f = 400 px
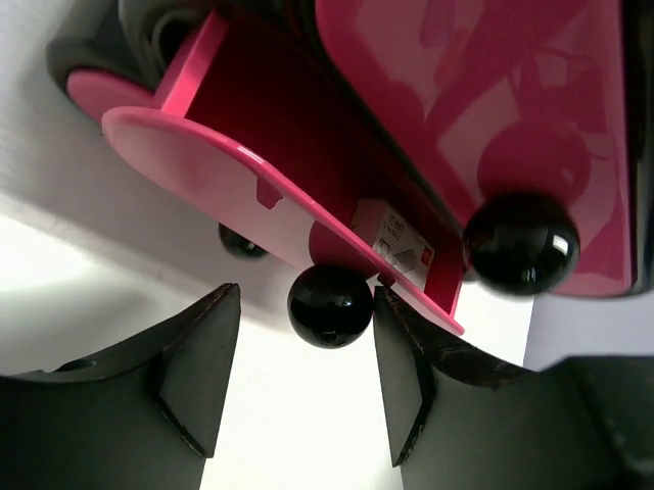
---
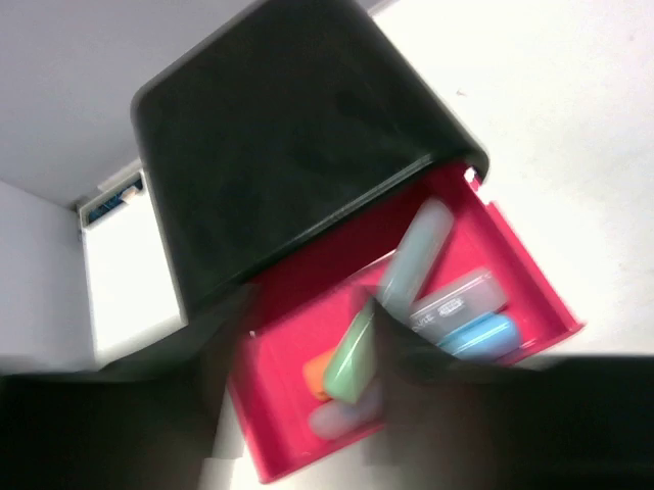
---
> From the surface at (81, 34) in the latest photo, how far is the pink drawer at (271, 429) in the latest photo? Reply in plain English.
The actual distance between the surface at (81, 34) in the latest photo and the pink drawer at (271, 429) in the latest photo is close to 18.2 in.
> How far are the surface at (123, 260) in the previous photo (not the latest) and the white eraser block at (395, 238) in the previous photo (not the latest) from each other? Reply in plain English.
The vector from the surface at (123, 260) in the previous photo (not the latest) to the white eraser block at (395, 238) in the previous photo (not the latest) has a length of 4.9 in.
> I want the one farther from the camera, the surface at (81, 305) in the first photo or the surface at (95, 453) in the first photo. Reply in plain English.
Ranking the surface at (81, 305) in the first photo and the surface at (95, 453) in the first photo by depth, the farther comes out as the surface at (81, 305) in the first photo.
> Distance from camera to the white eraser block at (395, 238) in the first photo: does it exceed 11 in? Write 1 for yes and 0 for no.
0
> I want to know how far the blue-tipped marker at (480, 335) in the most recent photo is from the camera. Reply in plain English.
Seen from the camera, the blue-tipped marker at (480, 335) in the most recent photo lies at a depth of 7.6 in.
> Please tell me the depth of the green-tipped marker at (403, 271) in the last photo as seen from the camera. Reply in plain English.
In camera coordinates, the green-tipped marker at (403, 271) in the last photo has a depth of 8.1 in.
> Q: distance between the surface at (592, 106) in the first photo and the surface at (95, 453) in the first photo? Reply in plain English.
The surface at (592, 106) in the first photo and the surface at (95, 453) in the first photo sit about 4.3 in from each other.
